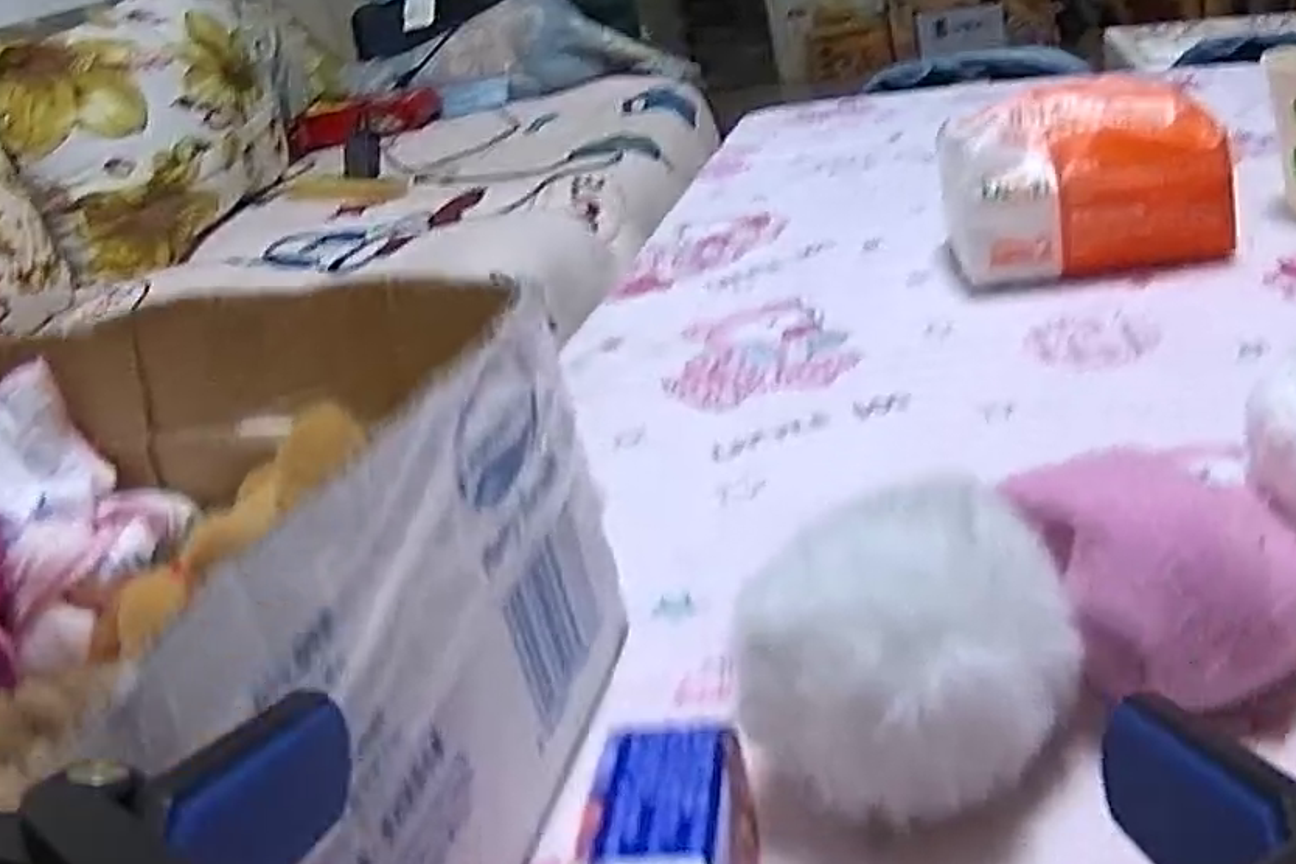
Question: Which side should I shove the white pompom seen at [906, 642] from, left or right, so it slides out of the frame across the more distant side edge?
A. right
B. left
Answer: A

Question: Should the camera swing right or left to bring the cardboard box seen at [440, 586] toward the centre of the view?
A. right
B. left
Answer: B

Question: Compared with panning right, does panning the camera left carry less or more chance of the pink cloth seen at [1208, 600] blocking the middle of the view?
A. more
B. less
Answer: B

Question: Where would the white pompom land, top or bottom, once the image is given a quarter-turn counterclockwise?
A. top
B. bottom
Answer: A

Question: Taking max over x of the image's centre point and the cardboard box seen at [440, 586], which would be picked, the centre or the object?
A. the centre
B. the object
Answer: A

